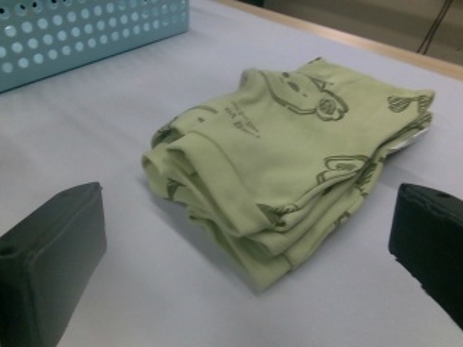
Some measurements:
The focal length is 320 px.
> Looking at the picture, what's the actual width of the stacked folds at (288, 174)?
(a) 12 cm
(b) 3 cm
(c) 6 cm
(a)
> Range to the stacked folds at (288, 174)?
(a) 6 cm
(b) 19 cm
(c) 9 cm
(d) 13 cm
(b)
